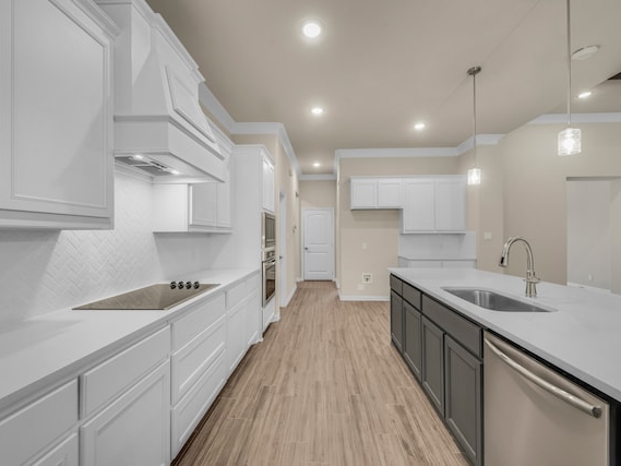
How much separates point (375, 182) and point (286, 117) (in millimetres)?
2114

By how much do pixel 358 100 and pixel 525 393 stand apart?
127 inches

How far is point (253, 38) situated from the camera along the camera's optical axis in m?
2.25

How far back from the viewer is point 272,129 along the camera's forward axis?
406cm

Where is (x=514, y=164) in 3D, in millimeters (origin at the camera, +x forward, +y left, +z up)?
(4573, -3543, 1192)

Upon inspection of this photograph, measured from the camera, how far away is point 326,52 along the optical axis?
7.94ft

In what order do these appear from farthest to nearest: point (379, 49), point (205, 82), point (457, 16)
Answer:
point (205, 82) → point (379, 49) → point (457, 16)

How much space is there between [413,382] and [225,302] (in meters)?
1.77

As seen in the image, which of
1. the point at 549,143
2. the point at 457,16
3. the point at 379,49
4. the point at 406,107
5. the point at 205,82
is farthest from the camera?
the point at 549,143

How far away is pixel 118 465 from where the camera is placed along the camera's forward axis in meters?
1.09

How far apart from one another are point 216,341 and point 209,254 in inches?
60.3

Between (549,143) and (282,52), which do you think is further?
(549,143)

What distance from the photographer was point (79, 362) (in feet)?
2.96

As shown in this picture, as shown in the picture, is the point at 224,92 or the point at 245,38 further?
the point at 224,92

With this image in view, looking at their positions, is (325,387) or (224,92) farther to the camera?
(224,92)

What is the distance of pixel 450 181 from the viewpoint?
487 cm

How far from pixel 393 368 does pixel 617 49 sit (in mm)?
3552

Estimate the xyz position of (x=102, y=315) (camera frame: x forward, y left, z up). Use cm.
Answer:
(139, 105, -42)

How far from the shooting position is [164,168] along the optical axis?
1.90 meters

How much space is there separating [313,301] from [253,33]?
437 centimetres

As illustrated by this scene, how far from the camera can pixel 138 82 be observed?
4.84 feet

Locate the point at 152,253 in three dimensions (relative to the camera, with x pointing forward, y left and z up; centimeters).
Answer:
(233, 135, -18)

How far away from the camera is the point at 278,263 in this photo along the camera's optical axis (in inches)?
169
